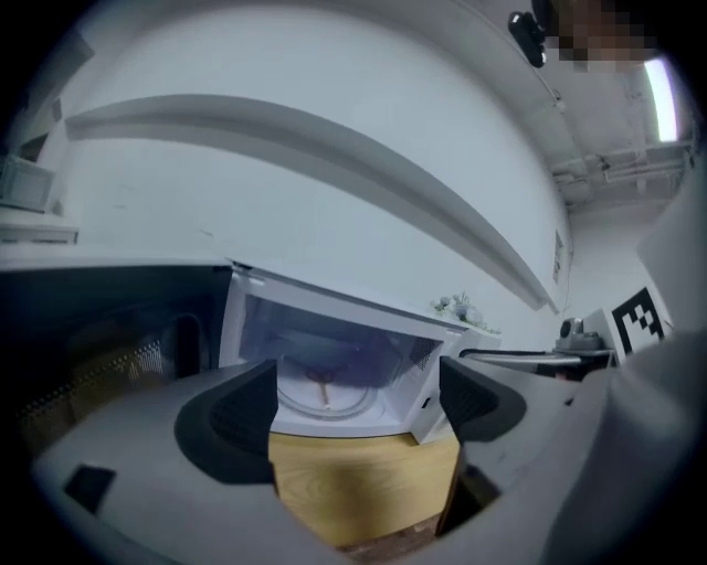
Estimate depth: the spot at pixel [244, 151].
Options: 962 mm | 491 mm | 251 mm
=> 491 mm
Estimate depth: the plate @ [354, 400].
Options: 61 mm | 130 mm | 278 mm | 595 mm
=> 278 mm
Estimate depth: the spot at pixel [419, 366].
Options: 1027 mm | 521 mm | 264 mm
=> 264 mm
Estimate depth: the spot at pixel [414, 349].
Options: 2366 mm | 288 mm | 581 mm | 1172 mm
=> 288 mm
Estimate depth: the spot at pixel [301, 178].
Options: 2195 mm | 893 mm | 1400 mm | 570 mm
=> 570 mm
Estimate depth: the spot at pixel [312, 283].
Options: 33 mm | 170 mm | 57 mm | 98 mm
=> 170 mm
